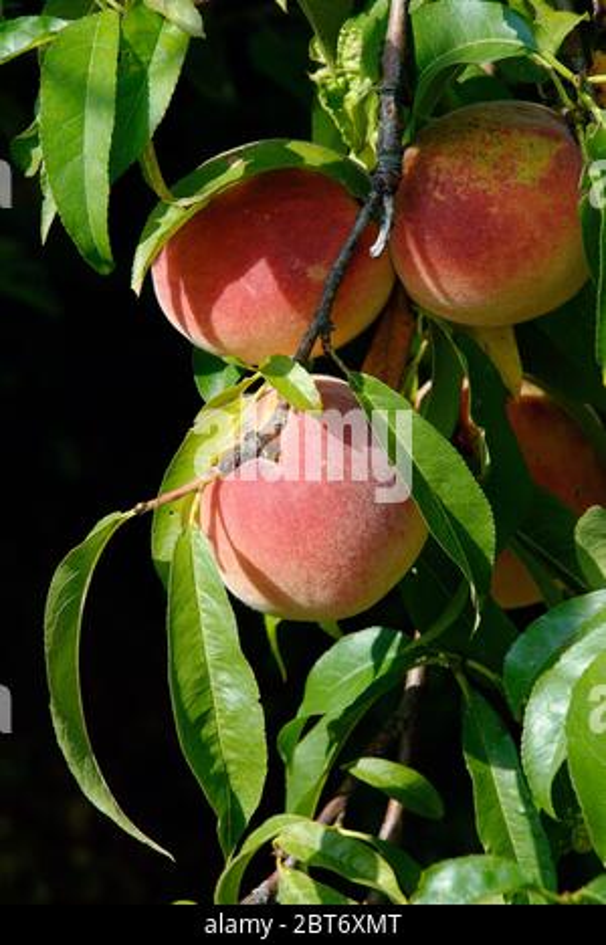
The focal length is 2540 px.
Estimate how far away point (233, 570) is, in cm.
81.2
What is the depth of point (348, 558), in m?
0.797
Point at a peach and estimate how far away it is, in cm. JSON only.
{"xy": [314, 517], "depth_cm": 79.2}
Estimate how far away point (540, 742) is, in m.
0.767
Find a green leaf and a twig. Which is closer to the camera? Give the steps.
Green leaf: pixel (69, 671), depth ≈ 78.6 cm
Twig: pixel (350, 784), depth ≈ 91.7 cm
Compare the depths: 78.6 < 91.7
Answer: green leaf
